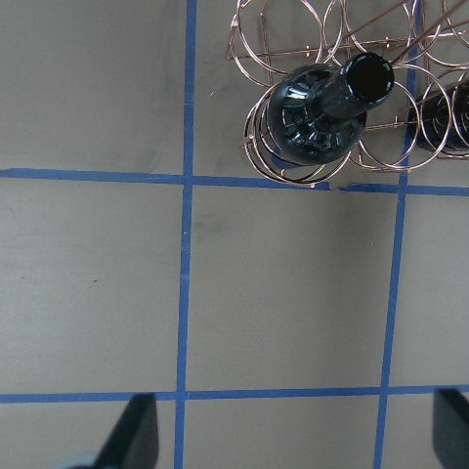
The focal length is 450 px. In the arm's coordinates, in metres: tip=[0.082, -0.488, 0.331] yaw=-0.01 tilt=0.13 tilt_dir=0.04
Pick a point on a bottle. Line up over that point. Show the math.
Bottle: at (319, 105)
Spot straight below the gripper: (230, 262)
Error right in the picture ≈ 0.046 m
Error up in the picture ≈ 0.128 m
Picture right, in the arm's axes = (cos(yaw), sin(yaw)) = (cos(-0.01), sin(-0.01)) = (1.000, -0.010)
Picture up, in the arm's axes = (-sin(yaw), cos(yaw)) = (0.010, 1.000)
Move = error right × picture right + error up × picture up = 0.046 × (1.000, -0.010) + 0.128 × (0.010, 1.000) = (0.047, 0.128) m
New position = tip + move = (0.082, -0.488) + (0.047, 0.128) = (0.129, -0.360) m
Length of the move = √(0.047² + 0.128²) = 0.136 m
Lined up already (within 0.02 m)? 0.136 ≥ 0.02, so no
